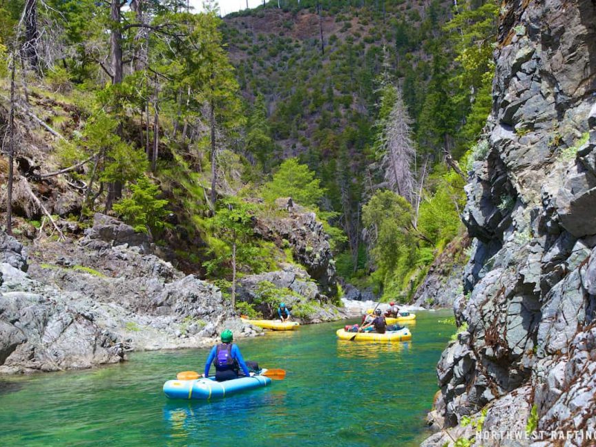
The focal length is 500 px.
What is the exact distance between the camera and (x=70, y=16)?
33.5m

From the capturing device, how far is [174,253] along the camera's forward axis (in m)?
27.8

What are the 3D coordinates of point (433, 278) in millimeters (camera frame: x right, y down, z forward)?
(10564, 4316, 39548)

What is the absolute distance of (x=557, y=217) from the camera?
21.4 ft

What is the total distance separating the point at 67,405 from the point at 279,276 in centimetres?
2008

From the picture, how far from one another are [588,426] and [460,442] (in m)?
2.07

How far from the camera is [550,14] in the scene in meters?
9.60

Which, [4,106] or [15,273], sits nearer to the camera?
[15,273]

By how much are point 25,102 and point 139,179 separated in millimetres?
7199

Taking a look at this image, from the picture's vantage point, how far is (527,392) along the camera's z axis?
5.93 m

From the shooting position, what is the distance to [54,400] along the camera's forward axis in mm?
11072

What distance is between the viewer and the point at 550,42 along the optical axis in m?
9.51

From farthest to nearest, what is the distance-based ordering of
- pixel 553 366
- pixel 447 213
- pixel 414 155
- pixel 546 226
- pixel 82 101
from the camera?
pixel 414 155 → pixel 447 213 → pixel 82 101 → pixel 546 226 → pixel 553 366

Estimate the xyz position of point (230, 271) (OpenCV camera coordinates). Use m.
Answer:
(-4.03, 2.87, 29.91)

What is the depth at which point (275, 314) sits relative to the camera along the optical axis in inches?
1105

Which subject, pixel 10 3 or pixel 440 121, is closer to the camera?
pixel 10 3

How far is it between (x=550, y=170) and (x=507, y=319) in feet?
10.2

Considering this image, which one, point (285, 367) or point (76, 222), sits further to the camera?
point (76, 222)

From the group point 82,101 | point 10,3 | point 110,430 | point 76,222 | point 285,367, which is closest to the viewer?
point 110,430

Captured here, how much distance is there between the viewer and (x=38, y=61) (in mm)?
29061

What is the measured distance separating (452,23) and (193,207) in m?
22.1

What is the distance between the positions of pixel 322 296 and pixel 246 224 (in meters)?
6.90

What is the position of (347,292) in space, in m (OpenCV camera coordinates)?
(5.62, 7.82, 57.19)
